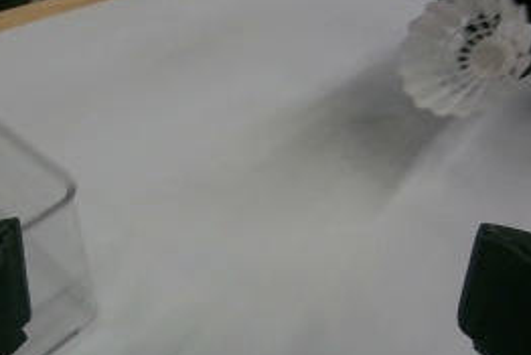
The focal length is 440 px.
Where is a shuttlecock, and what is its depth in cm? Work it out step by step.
Location: (467, 45)
Edges: (426, 12), (504, 89)
Apparent size = √((504 − 426)² + (89 − 12)²) = 110 px
Physical size ≈ 6.1 cm
Depth = focal length × physical size / apparent size = 440 × 6.1 / 110 = 24.4 cm
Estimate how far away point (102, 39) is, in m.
0.41
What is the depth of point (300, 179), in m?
0.29
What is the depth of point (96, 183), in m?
0.27
